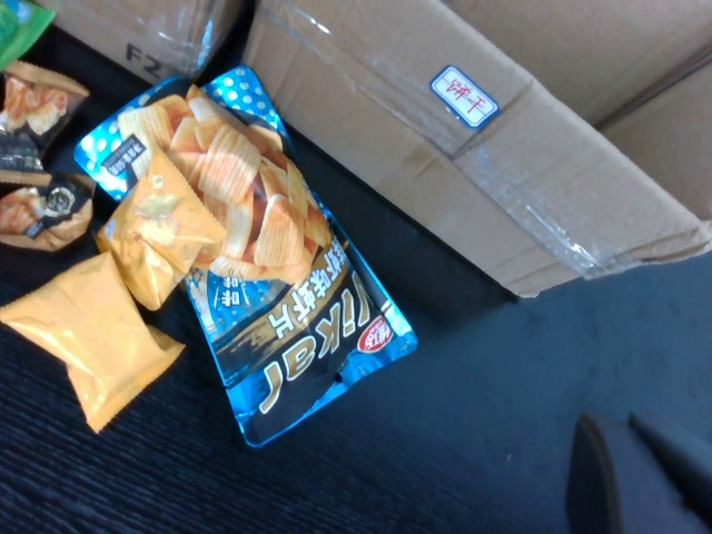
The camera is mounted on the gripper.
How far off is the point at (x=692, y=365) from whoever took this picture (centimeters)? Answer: 60.3 cm
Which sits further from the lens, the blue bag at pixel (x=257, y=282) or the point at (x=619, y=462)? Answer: the blue bag at pixel (x=257, y=282)
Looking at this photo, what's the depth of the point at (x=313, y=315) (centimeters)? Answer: 42.7 cm
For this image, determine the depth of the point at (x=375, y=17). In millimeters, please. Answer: 372 mm
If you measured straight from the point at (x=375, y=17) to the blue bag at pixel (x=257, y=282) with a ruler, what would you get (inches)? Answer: 6.9 in
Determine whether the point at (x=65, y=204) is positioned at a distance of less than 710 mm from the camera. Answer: yep
